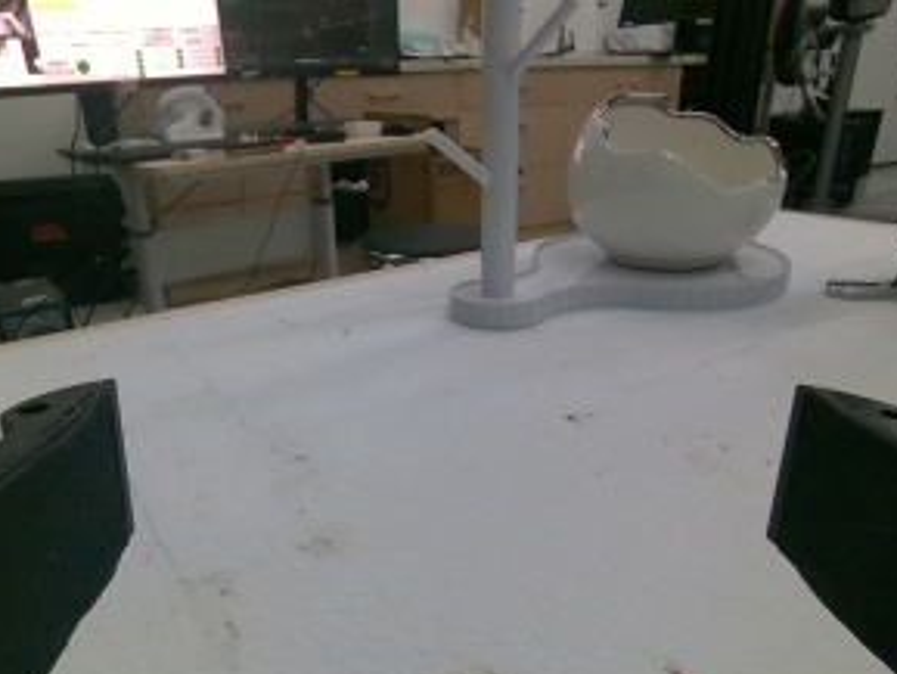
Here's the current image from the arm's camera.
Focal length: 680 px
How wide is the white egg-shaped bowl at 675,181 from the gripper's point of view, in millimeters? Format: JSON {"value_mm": 123}
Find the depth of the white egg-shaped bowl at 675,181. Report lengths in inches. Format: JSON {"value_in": 15.5}
